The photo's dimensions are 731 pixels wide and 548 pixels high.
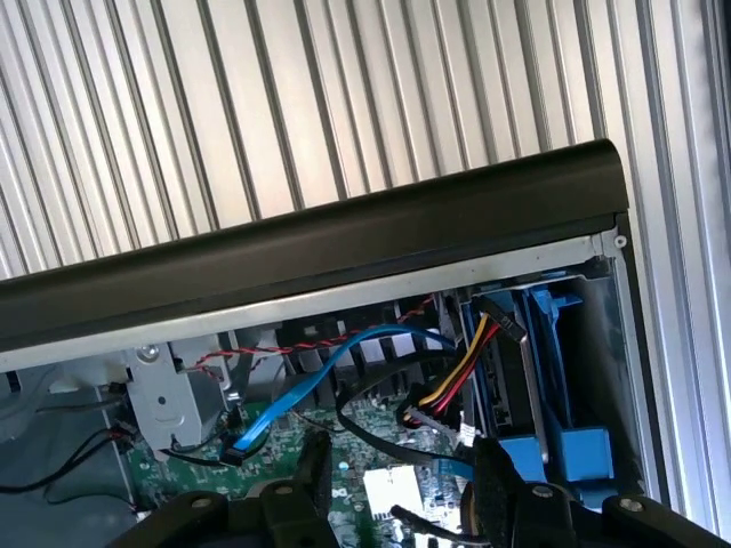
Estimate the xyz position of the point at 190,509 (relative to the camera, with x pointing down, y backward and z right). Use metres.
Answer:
(0.045, -0.086, -0.034)

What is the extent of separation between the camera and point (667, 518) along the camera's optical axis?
0.08m

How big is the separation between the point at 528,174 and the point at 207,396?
0.26 meters

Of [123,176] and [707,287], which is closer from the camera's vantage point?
[707,287]

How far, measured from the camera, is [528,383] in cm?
21.9

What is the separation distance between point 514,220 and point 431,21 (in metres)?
0.23

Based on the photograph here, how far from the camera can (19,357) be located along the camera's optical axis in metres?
0.24

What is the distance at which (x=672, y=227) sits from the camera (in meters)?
0.34

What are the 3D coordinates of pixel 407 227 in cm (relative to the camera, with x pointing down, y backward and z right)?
(-2.3, -19.8, 1.9)

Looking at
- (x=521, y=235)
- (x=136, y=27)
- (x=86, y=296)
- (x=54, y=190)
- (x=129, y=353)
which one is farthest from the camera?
(x=54, y=190)

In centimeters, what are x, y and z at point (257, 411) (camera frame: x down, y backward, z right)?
(11.6, -39.4, -9.4)

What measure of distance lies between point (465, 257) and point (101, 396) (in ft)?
0.92

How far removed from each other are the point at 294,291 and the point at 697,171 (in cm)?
31.6

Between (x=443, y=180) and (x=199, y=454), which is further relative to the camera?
(x=199, y=454)

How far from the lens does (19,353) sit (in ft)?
0.79

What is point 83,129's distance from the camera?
40.0cm

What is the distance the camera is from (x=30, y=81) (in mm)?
400

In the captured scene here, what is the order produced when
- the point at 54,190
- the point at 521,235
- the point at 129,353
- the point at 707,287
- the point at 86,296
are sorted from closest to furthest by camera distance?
the point at 521,235, the point at 86,296, the point at 129,353, the point at 707,287, the point at 54,190

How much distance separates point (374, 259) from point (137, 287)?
121 millimetres

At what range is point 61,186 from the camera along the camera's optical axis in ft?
1.36

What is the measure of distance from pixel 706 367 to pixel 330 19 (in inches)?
15.91

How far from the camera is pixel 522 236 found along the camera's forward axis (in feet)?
0.63

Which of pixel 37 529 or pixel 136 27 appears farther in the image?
pixel 136 27
